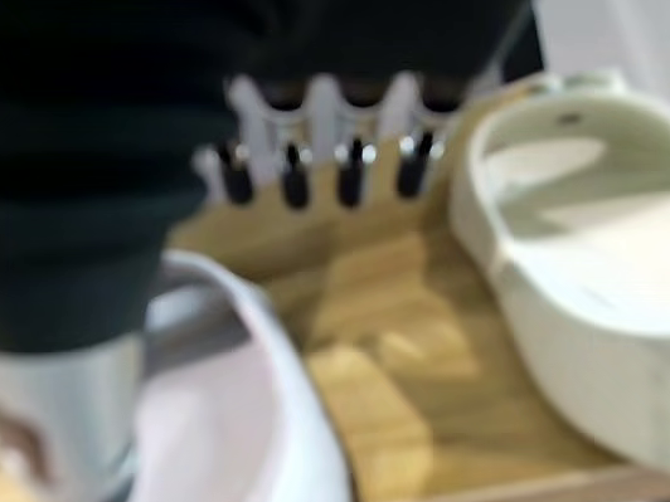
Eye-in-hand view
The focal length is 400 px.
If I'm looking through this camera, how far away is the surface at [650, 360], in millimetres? 115 millimetres
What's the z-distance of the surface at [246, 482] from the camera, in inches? 6.8 inches
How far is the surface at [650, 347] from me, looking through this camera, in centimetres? 11.5 centimetres
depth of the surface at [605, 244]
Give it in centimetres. 17.7 centimetres
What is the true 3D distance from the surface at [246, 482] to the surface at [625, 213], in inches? 8.3 inches
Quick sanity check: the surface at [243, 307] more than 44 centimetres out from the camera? No
